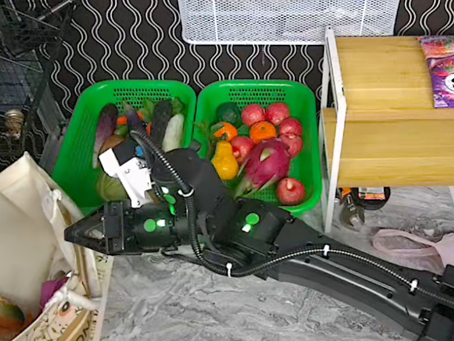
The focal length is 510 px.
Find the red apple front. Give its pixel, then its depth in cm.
(289, 191), 103.5 cm
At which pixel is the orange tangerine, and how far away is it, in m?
(262, 131), 1.135 m
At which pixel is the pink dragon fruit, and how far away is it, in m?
(268, 160), 1.055 m
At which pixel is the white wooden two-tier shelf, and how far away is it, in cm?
(378, 114), 78.3 cm
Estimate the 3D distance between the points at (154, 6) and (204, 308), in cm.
61.5
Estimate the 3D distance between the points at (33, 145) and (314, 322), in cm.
76.4
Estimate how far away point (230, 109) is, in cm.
117.0
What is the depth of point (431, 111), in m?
0.785
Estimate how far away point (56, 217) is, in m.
0.720
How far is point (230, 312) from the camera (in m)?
0.932
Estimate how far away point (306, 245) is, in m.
0.558
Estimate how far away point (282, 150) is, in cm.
106.7
